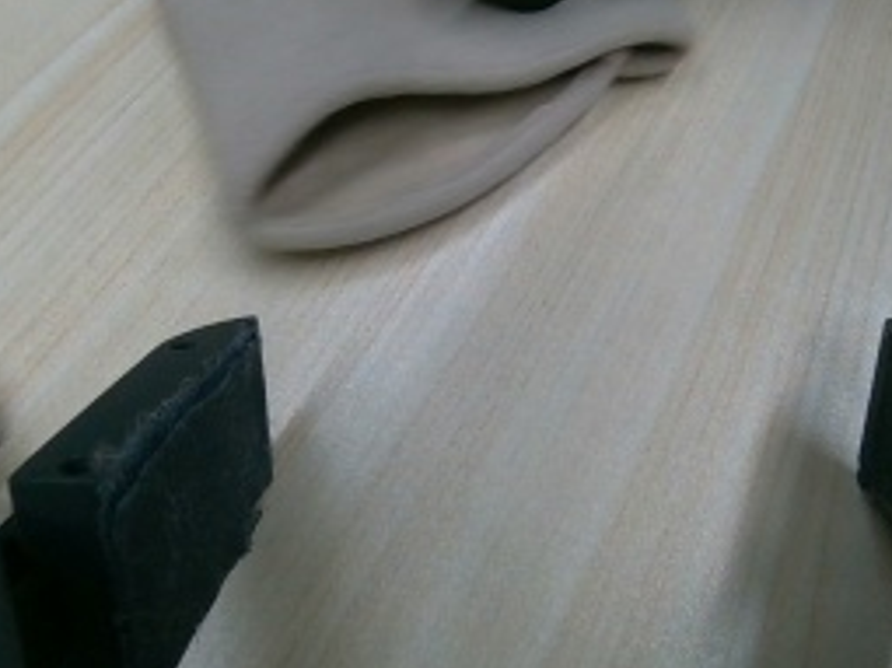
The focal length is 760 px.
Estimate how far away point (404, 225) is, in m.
0.12
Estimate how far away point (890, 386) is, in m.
0.08
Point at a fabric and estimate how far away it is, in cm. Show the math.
Position in the image: (383, 92)
Endpoints: (187, 71), (662, 71)
Apparent span = 662 − 187 = 475 px
Real span ≈ 8.7 cm
Distance from the camera = focal length × real span ÷ apparent span = 760 × 8.7 ÷ 475 = 13.9 cm
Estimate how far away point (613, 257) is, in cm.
12.1
